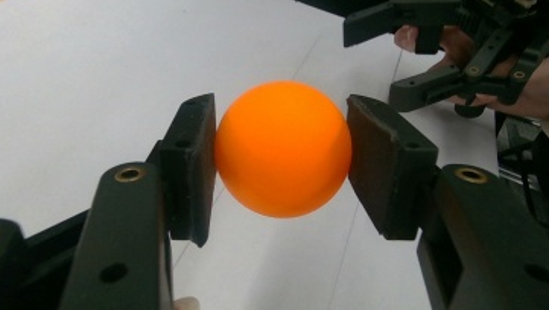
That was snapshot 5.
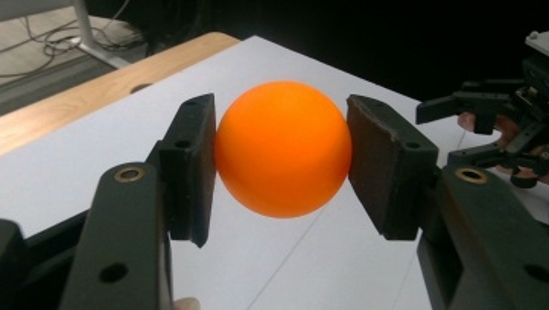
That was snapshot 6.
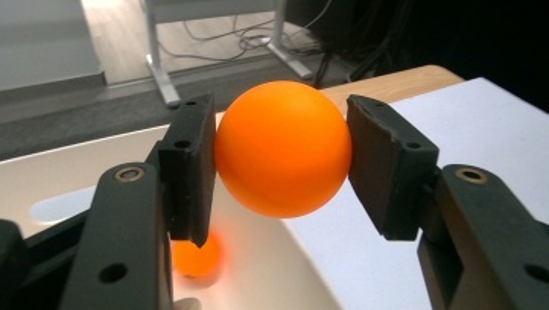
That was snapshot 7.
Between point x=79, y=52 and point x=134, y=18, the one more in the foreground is point x=79, y=52.
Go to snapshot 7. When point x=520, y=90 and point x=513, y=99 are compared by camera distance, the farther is point x=520, y=90.
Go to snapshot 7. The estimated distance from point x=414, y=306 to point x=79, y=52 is 164.4 cm.
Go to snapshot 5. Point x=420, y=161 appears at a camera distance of 7.4 cm.
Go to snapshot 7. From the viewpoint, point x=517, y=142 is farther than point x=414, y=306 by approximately 21.4 cm.
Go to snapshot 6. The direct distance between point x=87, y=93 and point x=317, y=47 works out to 106.5 cm.
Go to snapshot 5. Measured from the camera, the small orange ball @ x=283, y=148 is 7.5 cm away.
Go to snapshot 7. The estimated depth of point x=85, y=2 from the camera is 242.8 cm.
